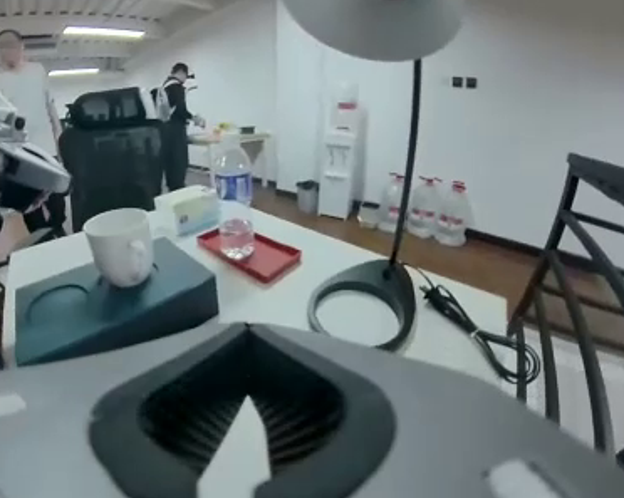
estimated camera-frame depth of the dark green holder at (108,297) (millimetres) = 237
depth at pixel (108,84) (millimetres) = 3461
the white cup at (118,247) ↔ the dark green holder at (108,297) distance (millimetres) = 67
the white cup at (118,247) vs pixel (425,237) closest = white cup at (118,247)
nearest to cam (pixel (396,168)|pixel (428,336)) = pixel (428,336)
